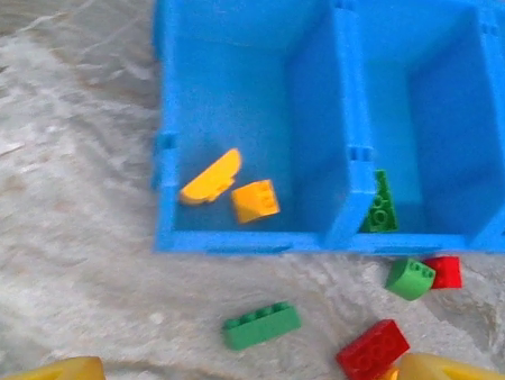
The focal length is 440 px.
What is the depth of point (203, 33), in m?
0.437
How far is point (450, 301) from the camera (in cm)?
46.6
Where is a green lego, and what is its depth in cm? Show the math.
Position in the image: (411, 278)
Endpoints: (402, 296), (418, 262)
Size in pixels = √((418 - 402)² + (296 - 262)²) = 38 px
Real size ≈ 3.9 cm
Distance from the camera = focal length × real size / size in pixels = 440 × 3.9 / 38 = 45.2 cm
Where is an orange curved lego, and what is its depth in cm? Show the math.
Position in the image: (217, 179)
Endpoints: (185, 204), (240, 159)
Size in pixels = √((240 - 185)² + (204 - 159)²) = 71 px
Real size ≈ 6.3 cm
Distance from the camera = focal length × real size / size in pixels = 440 × 6.3 / 71 = 39.0 cm
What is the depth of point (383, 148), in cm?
48.2
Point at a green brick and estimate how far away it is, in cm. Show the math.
Position in the image: (268, 323)
Endpoints: (223, 339), (296, 312)
Size in pixels = √((296 - 223)² + (339 - 312)²) = 78 px
Real size ≈ 6.7 cm
Distance from the camera = focal length × real size / size in pixels = 440 × 6.7 / 78 = 37.8 cm
